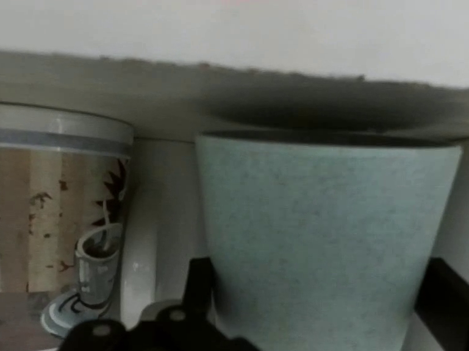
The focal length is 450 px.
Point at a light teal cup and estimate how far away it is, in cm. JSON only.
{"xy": [323, 202], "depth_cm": 11.6}
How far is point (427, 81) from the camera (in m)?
0.107
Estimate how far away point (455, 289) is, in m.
0.137
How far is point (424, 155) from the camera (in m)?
0.114
